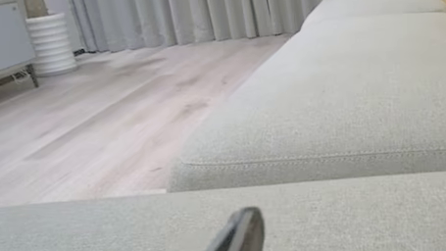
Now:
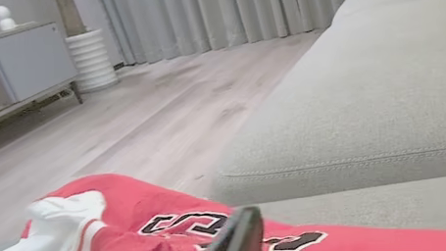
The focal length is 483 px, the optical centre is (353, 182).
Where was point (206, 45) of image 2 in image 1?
[172, 39]
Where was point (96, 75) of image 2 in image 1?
[55, 60]
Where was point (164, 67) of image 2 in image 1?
[126, 57]
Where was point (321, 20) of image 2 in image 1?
[290, 24]
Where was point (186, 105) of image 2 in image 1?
[148, 97]
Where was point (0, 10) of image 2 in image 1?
out of view
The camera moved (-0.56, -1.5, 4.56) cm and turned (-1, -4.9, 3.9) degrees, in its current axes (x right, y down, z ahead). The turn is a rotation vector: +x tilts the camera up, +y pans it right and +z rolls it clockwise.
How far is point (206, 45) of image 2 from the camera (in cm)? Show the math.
Same point in image 1: (172, 39)
Lens distortion: small
Corrected for the turn = (172, 39) rotated by (1, 4.9, -3.9) degrees = (208, 45)
Parallax in x = 208 - 206 = 2 px, too small to triangulate
Depth by eye: about 374.4 cm
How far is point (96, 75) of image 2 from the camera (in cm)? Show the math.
Same point in image 1: (55, 60)
Lens distortion: small
Corrected for the turn = (55, 60) rotated by (1, 4.9, -3.9) degrees = (101, 75)
Parallax in x = 101 - 96 = 5 px, too small to triangulate
Depth by eye: about 310.4 cm
